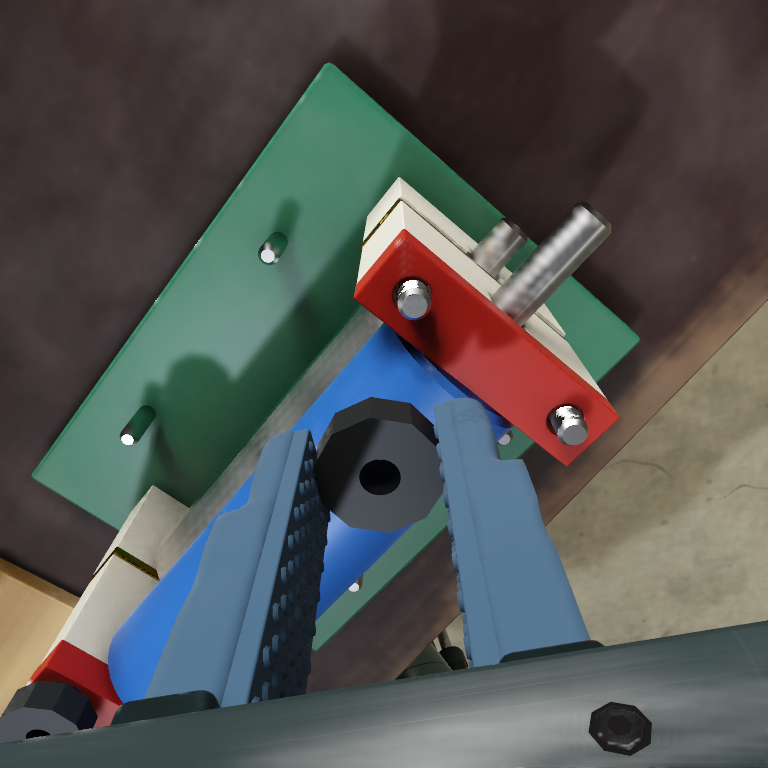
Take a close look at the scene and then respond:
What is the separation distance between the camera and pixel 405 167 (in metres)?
0.26

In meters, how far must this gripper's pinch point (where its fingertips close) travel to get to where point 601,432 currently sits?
0.07

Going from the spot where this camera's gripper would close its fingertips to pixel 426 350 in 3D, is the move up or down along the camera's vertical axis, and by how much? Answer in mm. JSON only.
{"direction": "up", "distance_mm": 24}

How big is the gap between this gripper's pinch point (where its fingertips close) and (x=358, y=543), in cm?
5.4

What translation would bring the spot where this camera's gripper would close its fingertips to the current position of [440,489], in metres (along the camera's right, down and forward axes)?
(0.013, 0.007, -0.009)

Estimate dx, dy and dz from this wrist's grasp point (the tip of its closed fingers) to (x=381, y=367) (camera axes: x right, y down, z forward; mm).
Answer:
(0, -20, 32)

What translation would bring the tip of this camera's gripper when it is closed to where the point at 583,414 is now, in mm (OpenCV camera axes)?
(54, -7, 31)

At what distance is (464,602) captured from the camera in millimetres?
90

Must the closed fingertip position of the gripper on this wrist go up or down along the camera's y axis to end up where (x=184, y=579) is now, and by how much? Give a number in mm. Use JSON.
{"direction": "down", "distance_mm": 46}

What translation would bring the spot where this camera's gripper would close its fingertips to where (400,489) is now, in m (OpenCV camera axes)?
(0.004, 0.007, -0.009)

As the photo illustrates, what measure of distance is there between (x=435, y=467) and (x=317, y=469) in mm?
24

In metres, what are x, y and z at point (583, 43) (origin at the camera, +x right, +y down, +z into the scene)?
(0.076, -0.130, 0.261)

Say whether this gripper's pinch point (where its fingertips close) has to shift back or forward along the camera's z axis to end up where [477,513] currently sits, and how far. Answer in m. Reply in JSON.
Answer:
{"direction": "back", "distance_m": 0.046}

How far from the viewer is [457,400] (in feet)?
0.47

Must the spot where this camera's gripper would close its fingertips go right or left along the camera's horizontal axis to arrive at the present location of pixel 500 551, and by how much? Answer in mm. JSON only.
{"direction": "right", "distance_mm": 17}

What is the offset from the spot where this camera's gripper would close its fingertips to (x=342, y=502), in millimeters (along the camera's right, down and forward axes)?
(-8, 10, -7)

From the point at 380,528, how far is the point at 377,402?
1.08 inches

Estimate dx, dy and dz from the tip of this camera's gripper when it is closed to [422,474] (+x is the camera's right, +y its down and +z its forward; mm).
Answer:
(9, 3, -10)

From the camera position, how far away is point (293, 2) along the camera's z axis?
0.26 metres
